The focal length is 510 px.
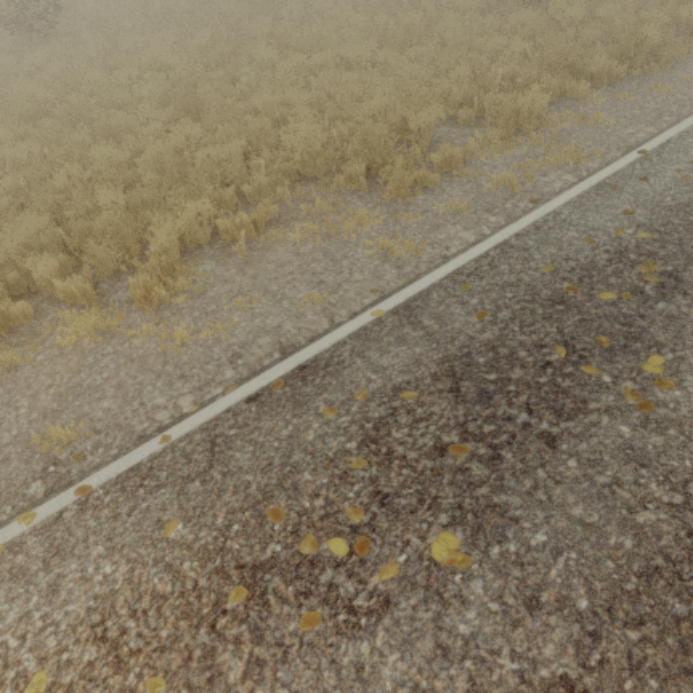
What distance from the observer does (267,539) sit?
3.55m

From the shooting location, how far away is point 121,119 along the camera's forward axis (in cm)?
999

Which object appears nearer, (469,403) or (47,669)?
(47,669)

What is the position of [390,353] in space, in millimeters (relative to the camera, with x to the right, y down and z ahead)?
(410, 85, 4906)

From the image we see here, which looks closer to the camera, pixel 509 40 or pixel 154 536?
pixel 154 536

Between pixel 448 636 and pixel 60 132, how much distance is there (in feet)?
36.0

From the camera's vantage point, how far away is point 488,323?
16.7 ft

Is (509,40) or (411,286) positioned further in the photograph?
(509,40)

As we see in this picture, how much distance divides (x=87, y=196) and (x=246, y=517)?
660 cm

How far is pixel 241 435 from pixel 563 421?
2.62 meters

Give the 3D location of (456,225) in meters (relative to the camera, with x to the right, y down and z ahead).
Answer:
(1.40, -1.53, 6.83)

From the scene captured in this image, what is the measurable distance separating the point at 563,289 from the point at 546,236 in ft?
3.46

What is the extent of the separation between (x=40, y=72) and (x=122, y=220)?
32.4ft

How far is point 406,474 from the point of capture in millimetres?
3859

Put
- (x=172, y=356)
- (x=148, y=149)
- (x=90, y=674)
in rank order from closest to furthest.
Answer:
(x=90, y=674) < (x=172, y=356) < (x=148, y=149)

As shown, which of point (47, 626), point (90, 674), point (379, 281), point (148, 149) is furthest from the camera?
point (148, 149)

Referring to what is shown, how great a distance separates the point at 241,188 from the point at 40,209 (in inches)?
128

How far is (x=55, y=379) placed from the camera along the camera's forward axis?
17.4 feet

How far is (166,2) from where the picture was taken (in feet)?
60.5

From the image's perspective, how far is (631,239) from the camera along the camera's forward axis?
19.3 feet

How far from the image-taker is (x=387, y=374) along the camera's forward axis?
4.69 m

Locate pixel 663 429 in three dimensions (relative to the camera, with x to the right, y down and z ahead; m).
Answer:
(2.38, 0.64, 3.96)

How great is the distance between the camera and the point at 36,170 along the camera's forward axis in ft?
30.0
